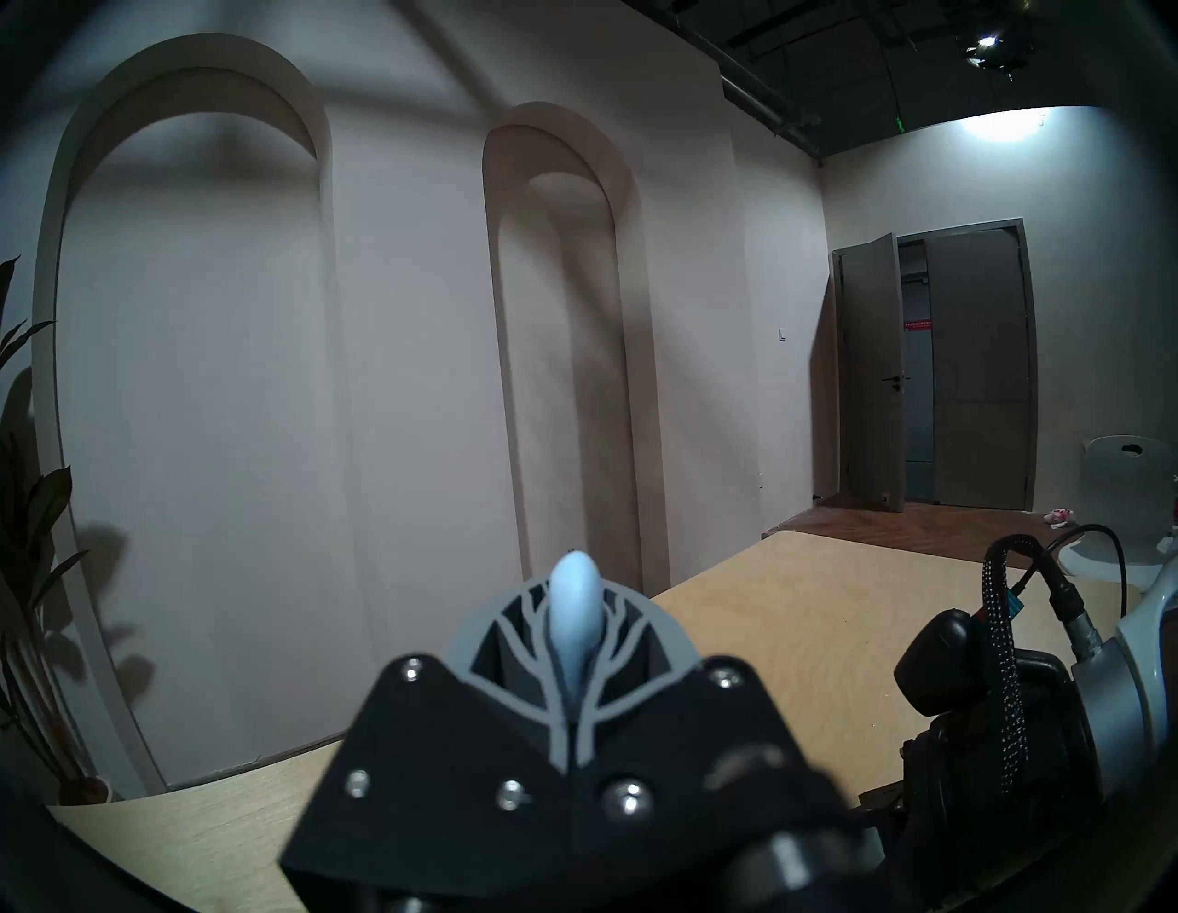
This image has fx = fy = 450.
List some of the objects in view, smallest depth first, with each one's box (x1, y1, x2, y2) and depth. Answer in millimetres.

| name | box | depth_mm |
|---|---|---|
| grey door | [925, 228, 1033, 509] | 3042 |
| grey door | [834, 234, 905, 511] | 3482 |

